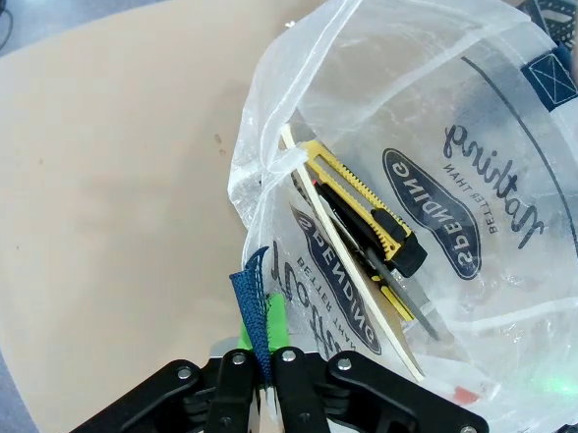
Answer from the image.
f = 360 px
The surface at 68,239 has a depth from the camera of 31.7 centimetres.
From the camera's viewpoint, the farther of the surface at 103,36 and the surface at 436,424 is the surface at 103,36.
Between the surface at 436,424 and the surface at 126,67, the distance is 38.5 centimetres.
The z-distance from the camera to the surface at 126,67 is 32.3 centimetres.
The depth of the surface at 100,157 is 32.2 centimetres.
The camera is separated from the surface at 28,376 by 30.6 centimetres.
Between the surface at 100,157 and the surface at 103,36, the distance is 13.6 centimetres.
